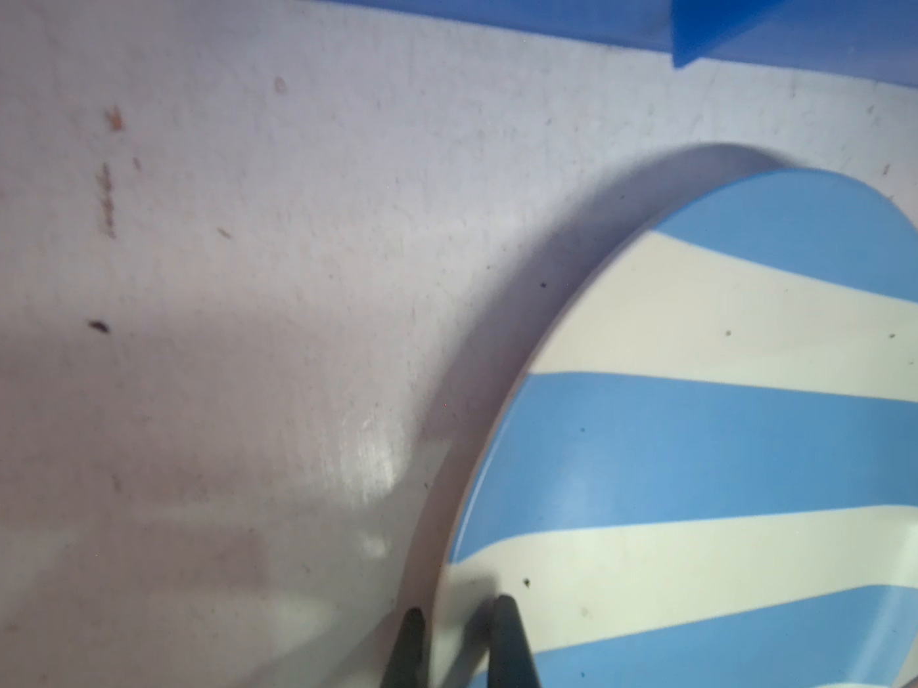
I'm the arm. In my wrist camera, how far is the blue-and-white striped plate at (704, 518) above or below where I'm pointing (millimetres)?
8 mm up in the tool frame.

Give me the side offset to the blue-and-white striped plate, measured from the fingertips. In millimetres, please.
Looks like 73 mm right.

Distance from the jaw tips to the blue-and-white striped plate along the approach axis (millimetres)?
I'd say 26 mm.

